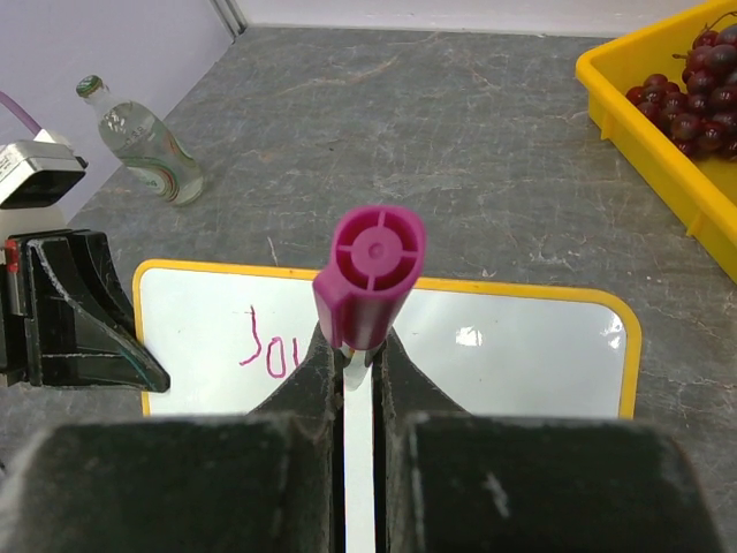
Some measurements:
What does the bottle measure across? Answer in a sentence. The bottle is approximately 6.6 cm in width.
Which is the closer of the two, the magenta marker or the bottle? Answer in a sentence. Comparing the magenta marker with the bottle, the nearer to the camera is the magenta marker.
